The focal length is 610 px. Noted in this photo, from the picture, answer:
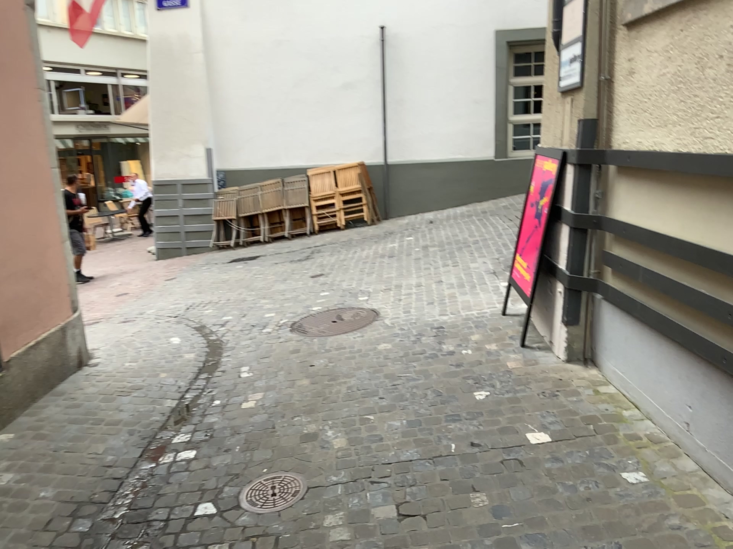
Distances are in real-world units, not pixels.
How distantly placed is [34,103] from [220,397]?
2254 millimetres

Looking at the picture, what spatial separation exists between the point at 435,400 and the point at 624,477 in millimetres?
1071

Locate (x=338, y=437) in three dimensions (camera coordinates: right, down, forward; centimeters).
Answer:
(-11, 81, 302)

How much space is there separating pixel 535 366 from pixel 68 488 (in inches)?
97.4

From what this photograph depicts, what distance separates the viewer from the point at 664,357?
102 inches

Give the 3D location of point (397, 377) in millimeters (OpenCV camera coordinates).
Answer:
(223, 609, 3605)

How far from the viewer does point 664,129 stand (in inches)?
101

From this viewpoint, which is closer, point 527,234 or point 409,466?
point 409,466

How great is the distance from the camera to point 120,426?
3365 mm

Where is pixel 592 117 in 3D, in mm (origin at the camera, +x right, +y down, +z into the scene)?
(1240, -842, 3248)

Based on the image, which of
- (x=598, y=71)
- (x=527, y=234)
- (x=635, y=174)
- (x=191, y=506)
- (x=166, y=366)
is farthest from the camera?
(x=166, y=366)

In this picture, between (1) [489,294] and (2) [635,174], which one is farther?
(1) [489,294]

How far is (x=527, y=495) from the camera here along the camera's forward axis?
2.40 metres

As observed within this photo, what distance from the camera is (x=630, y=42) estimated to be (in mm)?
2799

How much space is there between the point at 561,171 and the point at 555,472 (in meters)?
1.67

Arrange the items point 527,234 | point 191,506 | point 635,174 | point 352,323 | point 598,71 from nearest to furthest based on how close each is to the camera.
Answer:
point 191,506, point 635,174, point 598,71, point 527,234, point 352,323

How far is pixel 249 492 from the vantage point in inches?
105

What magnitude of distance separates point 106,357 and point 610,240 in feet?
11.5

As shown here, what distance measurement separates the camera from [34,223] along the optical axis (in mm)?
3895

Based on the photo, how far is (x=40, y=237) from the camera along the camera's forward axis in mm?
3938

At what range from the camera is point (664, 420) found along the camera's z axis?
2643 mm

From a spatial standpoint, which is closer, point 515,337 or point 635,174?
point 635,174

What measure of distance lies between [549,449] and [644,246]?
101cm
